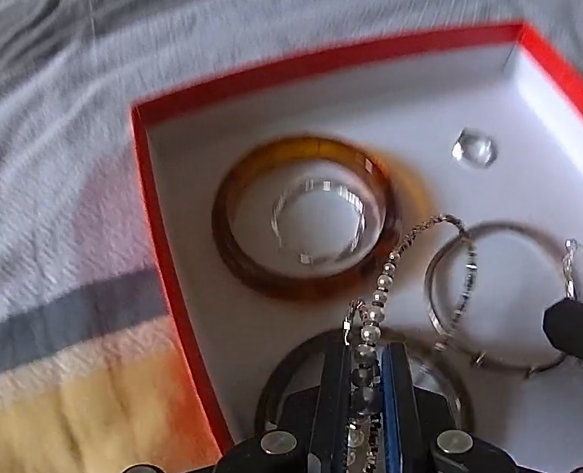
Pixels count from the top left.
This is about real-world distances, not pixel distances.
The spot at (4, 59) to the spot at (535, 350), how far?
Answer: Approximately 376 mm.
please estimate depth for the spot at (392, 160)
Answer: It's roughly 200 mm from the lens.
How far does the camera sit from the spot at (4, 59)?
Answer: Approximately 263 mm.
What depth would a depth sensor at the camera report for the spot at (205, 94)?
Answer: About 181 mm from the camera.
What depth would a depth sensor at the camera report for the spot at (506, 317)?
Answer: Approximately 164 mm.
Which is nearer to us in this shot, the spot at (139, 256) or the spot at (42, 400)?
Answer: The spot at (42, 400), it seems.
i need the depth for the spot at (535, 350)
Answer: 156 mm, roughly.
